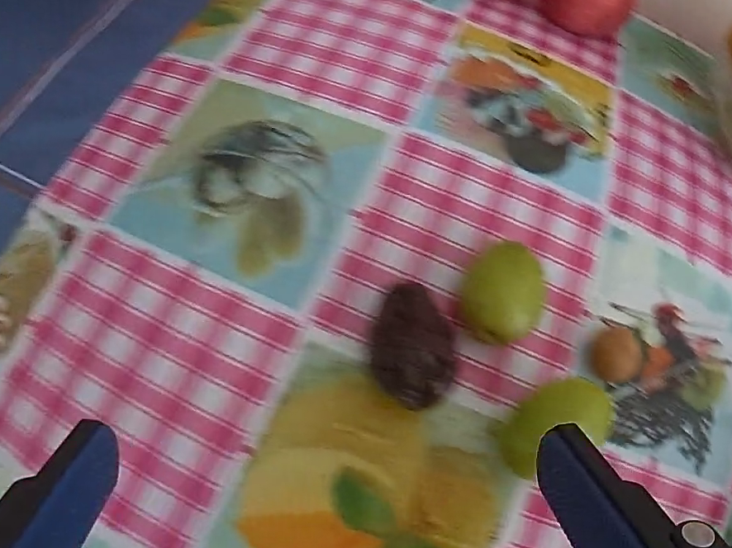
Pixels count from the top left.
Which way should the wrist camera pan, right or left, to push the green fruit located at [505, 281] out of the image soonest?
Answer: left
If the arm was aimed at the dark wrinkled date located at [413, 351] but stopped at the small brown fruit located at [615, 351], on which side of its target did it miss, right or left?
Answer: right
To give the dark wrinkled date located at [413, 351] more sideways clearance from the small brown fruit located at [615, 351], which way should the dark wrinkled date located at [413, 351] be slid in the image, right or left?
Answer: left
